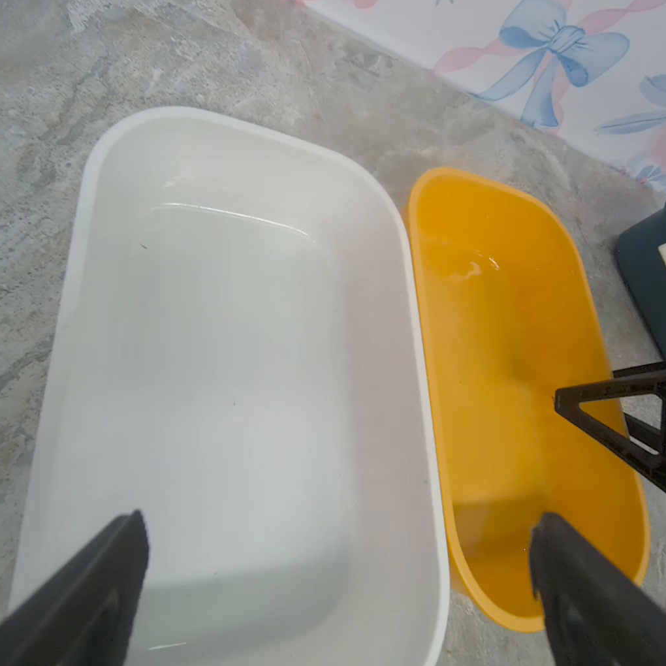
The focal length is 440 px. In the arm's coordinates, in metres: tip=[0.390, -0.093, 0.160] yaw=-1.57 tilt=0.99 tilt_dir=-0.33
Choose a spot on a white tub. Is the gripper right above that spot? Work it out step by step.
White tub: at (237, 359)
Where the gripper would land: (195, 524)
Offset right in the image ≈ 0.013 m
Offset up in the image ≈ 0.077 m
Image right, in the arm's axes = (cos(yaw), sin(yaw)) = (cos(-1.57), sin(-1.57)) = (0.001, -1.000)
Image up, in the arm's axes = (-sin(yaw), cos(yaw)) = (1.000, 0.001)
Move = offset right × image right + offset up × image up = 0.013 × (0.001, -1.000) + 0.077 × (1.000, 0.001) = (0.077, -0.013) m
Target = tip + move = (0.390, -0.093) + (0.077, -0.013) = (0.467, -0.106) m
Length of the move = √(0.077² + (-0.013)²) = 0.078 m
Lined up (within 0.02 m)? 0.078 ≥ 0.02, so no
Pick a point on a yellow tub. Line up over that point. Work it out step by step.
Yellow tub: at (502, 325)
Where the gripper would land: (195, 524)
Offset right in the image ≈ 0.227 m
Offset up in the image ≈ 0.132 m
Image right, in the arm's axes = (cos(yaw), sin(yaw)) = (cos(-1.57), sin(-1.57)) = (0.001, -1.000)
Image up, in the arm's axes = (-sin(yaw), cos(yaw)) = (1.000, 0.001)
Move = offset right × image right + offset up × image up = 0.227 × (0.001, -1.000) + 0.132 × (1.000, 0.001) = (0.132, -0.227) m
Target = tip + move = (0.390, -0.093) + (0.132, -0.227) = (0.522, -0.320) m
Length of the move = √(0.132² + (-0.227)²) = 0.263 m
Lined up before moving (within 0.02 m)? 0.263 ≥ 0.02, so no
